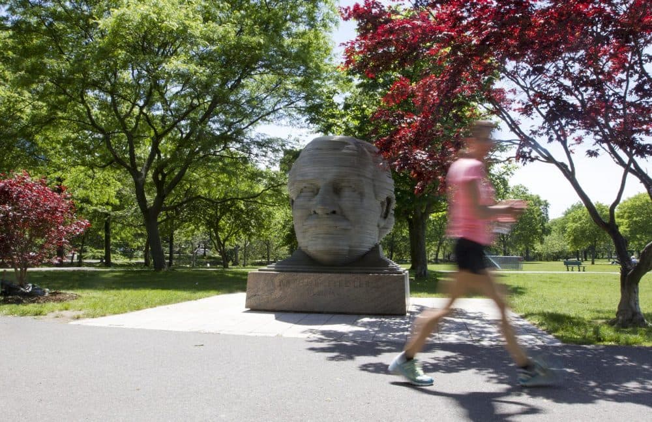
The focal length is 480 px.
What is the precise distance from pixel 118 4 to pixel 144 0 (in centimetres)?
153

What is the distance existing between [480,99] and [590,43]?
203 centimetres

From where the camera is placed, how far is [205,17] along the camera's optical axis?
21.0 metres

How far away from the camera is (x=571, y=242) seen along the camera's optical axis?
68062mm

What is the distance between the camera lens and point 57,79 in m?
17.3

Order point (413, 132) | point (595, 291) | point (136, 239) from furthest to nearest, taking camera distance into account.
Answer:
point (136, 239)
point (595, 291)
point (413, 132)

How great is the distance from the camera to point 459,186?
13.5 ft

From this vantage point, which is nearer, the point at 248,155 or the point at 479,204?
the point at 479,204

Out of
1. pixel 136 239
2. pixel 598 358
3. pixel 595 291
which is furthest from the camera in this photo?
pixel 136 239

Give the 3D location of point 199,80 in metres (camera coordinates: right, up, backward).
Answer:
(-4.58, 4.73, -17.47)

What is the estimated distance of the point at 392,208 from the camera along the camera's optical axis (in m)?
10.2

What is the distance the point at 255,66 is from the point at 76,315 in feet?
46.2

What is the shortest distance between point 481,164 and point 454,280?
103cm

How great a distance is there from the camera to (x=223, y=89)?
1825 centimetres

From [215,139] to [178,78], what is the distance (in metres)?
2.79

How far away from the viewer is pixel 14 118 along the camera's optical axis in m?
19.4

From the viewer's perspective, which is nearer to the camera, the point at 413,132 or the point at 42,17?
the point at 413,132

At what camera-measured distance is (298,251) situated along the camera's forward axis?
9617mm

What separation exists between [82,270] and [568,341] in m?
25.1

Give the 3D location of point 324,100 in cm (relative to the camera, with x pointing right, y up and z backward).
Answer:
(-7, 463, -2025)

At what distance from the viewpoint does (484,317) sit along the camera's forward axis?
8875 millimetres

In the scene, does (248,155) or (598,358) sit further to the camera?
(248,155)

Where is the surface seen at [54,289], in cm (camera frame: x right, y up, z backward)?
(-754, -216, -1336)
